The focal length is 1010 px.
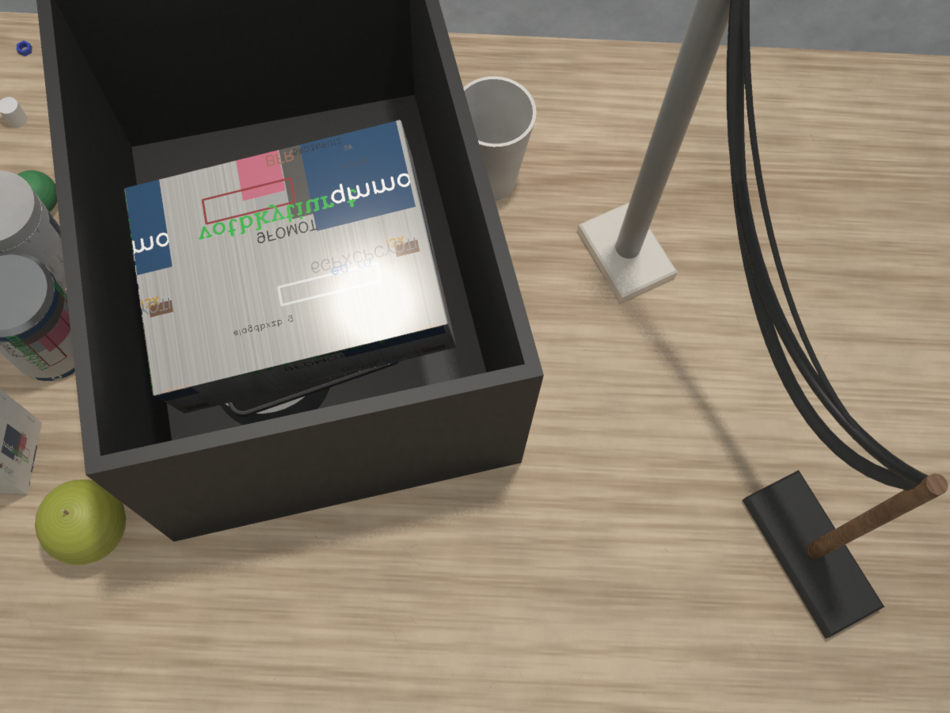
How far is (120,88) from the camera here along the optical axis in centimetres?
89.5

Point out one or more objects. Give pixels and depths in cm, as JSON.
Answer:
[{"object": "cup", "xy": [501, 123], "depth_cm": 93.6}, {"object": "box", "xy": [286, 269], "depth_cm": 72.9}]

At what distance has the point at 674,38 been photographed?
1.461 m

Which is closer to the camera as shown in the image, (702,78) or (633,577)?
(702,78)

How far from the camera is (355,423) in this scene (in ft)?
2.194

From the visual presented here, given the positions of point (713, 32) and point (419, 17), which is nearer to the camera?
point (713, 32)

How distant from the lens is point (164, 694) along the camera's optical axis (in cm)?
79.8

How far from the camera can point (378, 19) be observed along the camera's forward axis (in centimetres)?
89.2

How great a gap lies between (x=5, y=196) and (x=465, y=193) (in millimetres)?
370

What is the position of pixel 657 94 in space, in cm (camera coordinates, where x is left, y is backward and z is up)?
(-18.4, -101.6, 26.4)

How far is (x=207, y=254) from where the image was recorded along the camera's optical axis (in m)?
0.738

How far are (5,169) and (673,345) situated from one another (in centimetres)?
65.5

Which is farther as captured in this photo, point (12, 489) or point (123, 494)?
point (12, 489)

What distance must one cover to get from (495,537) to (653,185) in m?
0.319

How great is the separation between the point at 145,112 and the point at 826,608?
740 millimetres

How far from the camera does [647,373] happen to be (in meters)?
0.907

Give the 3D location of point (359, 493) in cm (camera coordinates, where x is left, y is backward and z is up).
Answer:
(9.6, -84.1, -11.5)

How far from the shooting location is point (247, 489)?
2.469 ft
